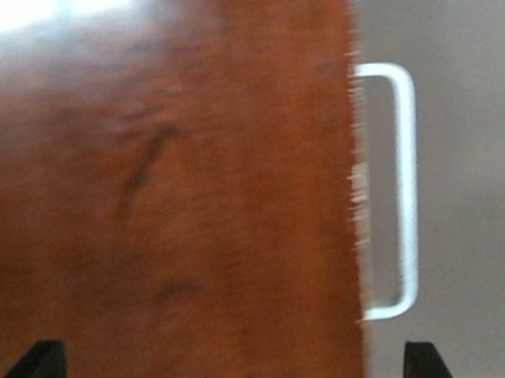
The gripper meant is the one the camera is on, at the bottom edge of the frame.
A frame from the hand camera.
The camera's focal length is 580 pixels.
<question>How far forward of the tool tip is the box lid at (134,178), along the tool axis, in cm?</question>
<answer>Looks like 15.3 cm.</answer>
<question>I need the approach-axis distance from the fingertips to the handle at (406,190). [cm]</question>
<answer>Approx. 35.9 cm.</answer>
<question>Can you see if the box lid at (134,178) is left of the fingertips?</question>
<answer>yes</answer>
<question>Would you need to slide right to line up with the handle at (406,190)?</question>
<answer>yes</answer>
